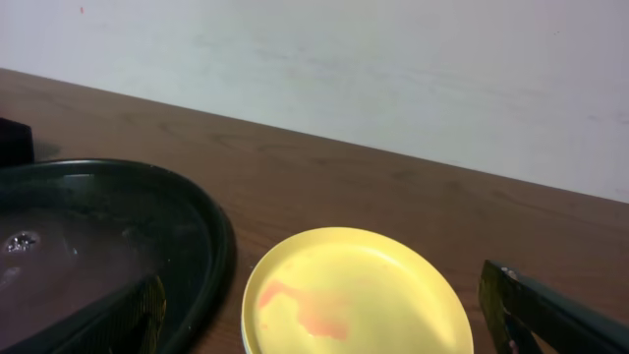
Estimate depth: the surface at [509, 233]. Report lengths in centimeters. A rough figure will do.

43

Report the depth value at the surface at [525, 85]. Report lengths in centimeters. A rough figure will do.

51

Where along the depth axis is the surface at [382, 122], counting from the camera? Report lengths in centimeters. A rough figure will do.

59

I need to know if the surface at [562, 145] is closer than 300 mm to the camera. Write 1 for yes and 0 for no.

0

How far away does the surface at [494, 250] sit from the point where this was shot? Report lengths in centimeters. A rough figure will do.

40

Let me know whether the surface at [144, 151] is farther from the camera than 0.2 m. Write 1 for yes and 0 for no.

1

